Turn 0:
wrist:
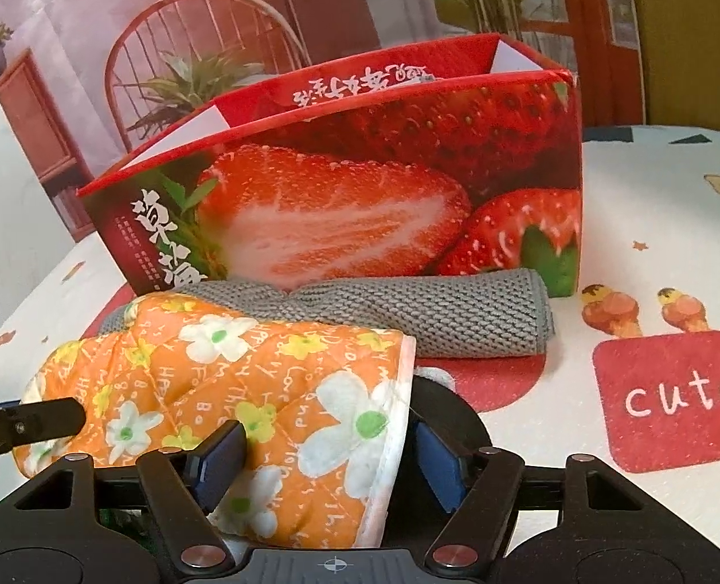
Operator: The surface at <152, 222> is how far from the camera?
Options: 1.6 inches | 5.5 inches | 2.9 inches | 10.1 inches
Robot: 10.1 inches
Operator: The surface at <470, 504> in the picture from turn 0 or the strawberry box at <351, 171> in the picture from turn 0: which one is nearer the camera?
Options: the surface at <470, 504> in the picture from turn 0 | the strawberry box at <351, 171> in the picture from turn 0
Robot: the surface at <470, 504> in the picture from turn 0
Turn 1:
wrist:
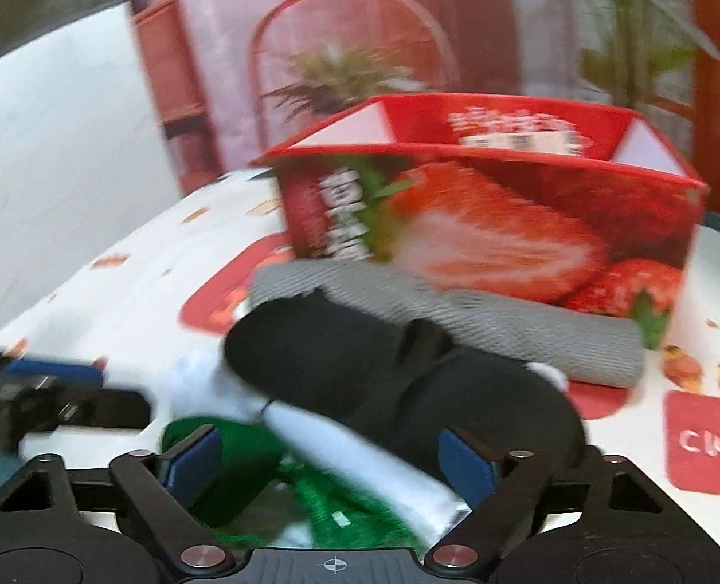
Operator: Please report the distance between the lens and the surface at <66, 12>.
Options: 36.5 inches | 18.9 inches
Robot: 36.5 inches
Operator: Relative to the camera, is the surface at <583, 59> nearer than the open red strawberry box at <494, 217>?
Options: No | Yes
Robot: No
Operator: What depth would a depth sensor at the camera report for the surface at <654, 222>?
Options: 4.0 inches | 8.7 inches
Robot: 8.7 inches
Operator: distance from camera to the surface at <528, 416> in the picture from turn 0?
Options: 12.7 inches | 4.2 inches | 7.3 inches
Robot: 7.3 inches
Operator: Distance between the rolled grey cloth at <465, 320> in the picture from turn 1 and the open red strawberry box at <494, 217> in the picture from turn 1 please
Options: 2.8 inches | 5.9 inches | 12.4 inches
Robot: 2.8 inches
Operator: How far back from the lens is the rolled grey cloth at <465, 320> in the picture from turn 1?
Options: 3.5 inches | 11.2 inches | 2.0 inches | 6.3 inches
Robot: 11.2 inches
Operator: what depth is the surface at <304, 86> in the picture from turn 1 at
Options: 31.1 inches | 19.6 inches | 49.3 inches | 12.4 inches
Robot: 31.1 inches
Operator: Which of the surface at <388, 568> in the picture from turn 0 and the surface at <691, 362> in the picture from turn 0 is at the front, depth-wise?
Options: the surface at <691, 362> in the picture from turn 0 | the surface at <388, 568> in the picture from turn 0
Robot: the surface at <388, 568> in the picture from turn 0
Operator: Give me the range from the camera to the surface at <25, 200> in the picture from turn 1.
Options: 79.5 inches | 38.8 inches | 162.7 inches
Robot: 38.8 inches
